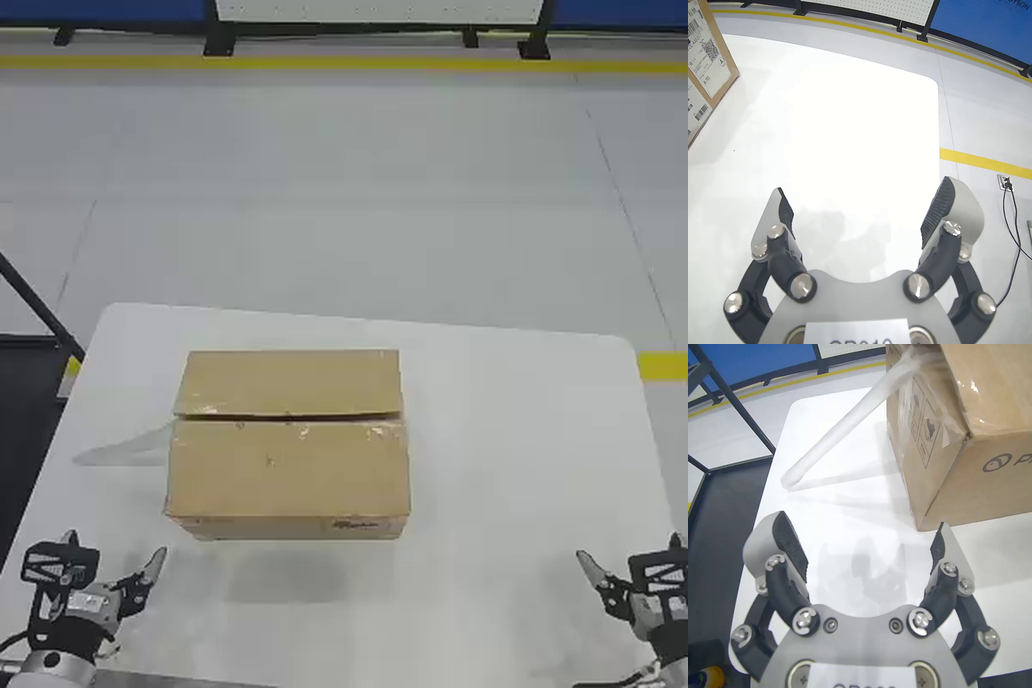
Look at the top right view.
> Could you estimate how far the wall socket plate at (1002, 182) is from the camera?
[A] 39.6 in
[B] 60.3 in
[A]
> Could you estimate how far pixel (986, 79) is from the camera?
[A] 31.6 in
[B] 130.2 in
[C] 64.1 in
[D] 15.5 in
[C]
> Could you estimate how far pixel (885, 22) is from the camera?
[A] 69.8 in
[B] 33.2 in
[A]
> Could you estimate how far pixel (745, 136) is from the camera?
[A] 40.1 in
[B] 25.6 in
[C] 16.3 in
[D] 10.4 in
[D]
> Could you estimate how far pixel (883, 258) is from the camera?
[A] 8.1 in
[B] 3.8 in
[A]
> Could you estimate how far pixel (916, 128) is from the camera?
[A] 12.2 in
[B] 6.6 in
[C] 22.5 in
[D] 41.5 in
[A]
